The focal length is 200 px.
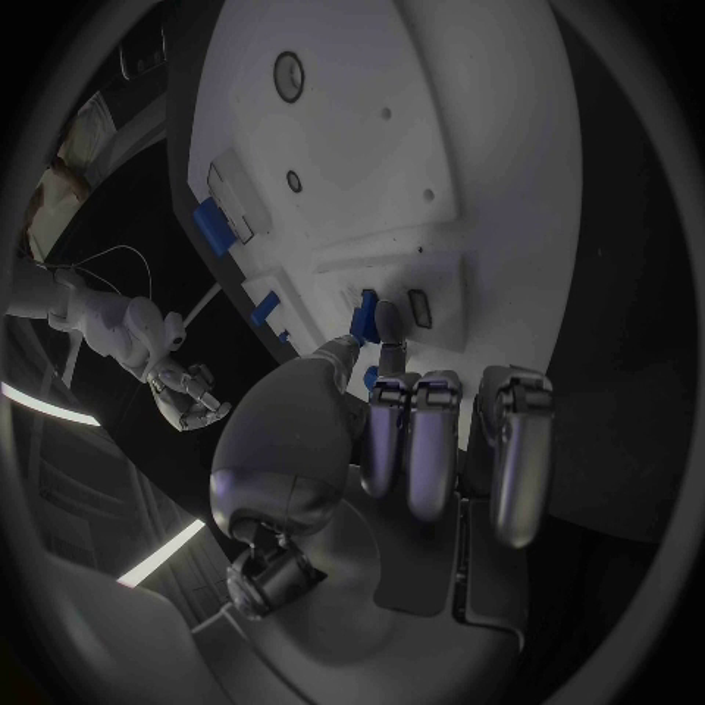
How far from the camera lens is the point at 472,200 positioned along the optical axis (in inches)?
2.59

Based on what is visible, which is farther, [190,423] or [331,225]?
[190,423]

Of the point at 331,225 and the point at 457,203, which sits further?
the point at 331,225

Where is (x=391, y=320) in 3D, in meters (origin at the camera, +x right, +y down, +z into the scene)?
(0.022, -0.016, 0.122)

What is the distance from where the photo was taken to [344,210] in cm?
10.0

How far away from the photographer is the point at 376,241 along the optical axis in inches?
4.44

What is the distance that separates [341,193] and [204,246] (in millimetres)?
490

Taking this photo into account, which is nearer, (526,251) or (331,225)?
(526,251)

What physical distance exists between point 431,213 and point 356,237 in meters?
0.047

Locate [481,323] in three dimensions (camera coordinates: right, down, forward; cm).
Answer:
(7.1, -1.3, 10.1)

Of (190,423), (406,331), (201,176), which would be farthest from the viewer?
(190,423)

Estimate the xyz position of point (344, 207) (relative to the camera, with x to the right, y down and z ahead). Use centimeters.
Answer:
(-0.6, -6.4, 9.9)

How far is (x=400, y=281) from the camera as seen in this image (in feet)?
0.362

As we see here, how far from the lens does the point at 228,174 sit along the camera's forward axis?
0.400 ft

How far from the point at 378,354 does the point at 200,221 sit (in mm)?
249

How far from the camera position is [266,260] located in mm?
216

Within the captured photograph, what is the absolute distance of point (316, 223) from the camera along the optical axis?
11.9cm

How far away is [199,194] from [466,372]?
374 millimetres

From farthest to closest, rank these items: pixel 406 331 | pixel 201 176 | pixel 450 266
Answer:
1. pixel 201 176
2. pixel 406 331
3. pixel 450 266

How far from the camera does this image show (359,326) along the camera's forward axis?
0.129 meters

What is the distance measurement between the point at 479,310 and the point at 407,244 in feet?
0.161

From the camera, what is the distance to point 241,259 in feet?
0.860

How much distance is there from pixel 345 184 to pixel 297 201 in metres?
0.045
